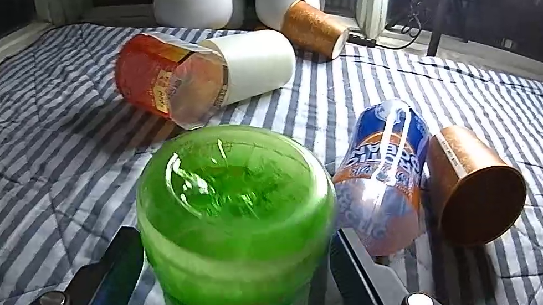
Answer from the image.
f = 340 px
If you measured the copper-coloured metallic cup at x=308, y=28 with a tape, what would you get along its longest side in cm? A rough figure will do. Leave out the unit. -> 10
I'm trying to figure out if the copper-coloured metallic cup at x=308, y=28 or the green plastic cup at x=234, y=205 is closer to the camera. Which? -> green plastic cup
